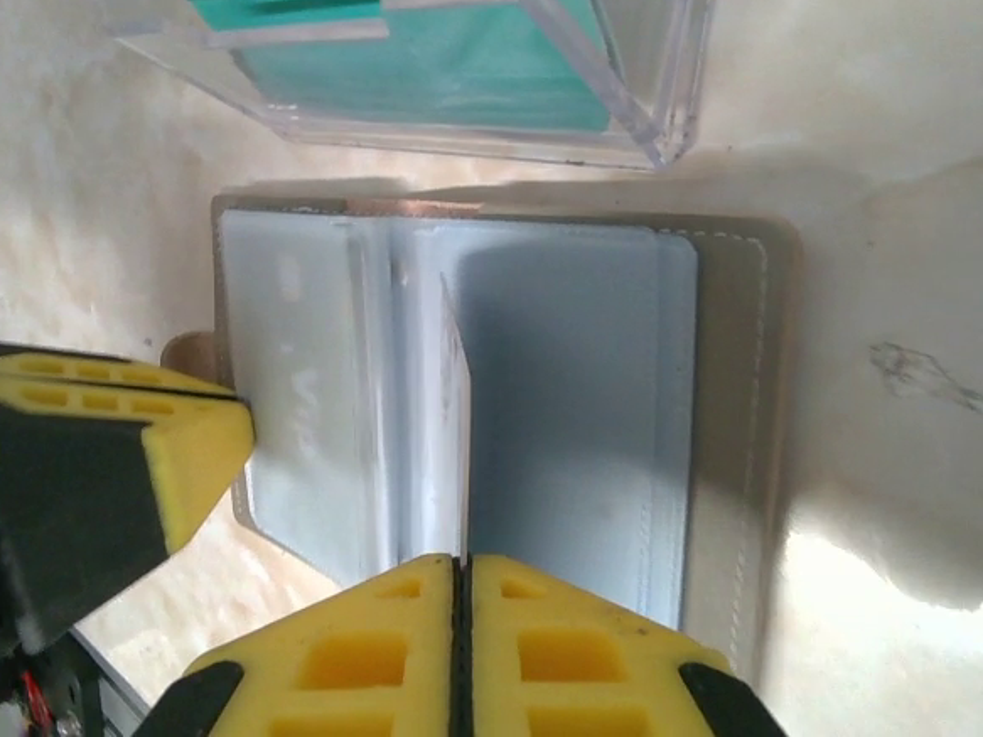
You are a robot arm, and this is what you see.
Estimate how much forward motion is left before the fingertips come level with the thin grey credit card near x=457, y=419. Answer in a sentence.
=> Along where the gripper points, the separation between its tips and the thin grey credit card near x=457, y=419 is 1.7 inches.
